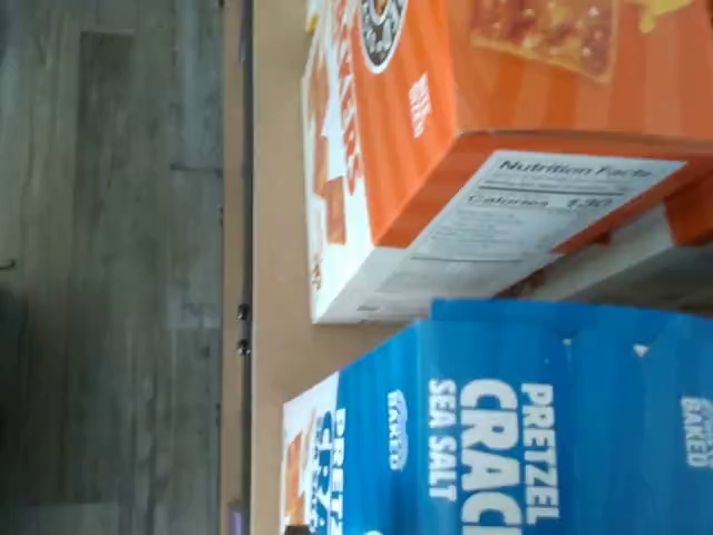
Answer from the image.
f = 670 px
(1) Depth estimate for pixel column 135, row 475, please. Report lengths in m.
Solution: 0.970 m
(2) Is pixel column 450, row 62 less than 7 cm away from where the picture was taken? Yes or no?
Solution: no
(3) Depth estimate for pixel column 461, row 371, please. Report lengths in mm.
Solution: 120 mm
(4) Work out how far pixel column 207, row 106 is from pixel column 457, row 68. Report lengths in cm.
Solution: 107.6 cm
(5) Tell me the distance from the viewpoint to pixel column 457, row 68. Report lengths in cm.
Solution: 14.7 cm
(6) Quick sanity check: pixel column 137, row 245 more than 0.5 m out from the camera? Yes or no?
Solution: yes
